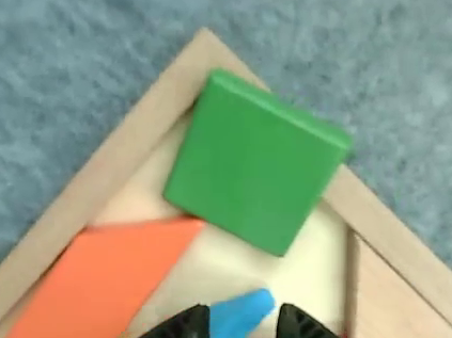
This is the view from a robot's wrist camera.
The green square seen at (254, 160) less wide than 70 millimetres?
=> Yes.
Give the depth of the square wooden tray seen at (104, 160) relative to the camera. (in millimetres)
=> Approx. 122 millimetres.
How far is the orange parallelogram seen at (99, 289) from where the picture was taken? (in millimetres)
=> Approx. 131 millimetres.
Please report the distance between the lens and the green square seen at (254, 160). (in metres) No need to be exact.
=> Approx. 0.11 metres.
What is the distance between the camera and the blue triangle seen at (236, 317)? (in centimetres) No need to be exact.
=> Approx. 13 centimetres.
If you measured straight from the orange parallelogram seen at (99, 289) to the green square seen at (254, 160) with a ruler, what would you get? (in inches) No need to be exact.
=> Approx. 2 inches.
